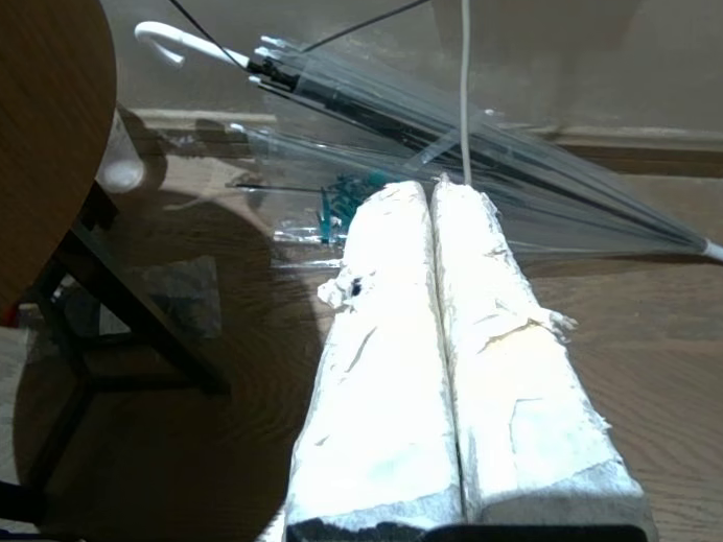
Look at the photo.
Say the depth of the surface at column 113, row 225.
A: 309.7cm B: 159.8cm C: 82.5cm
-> C
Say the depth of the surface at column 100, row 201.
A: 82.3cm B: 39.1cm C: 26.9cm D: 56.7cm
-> A
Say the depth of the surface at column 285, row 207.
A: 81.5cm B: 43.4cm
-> A
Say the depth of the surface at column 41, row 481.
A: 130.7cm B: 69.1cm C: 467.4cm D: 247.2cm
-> B
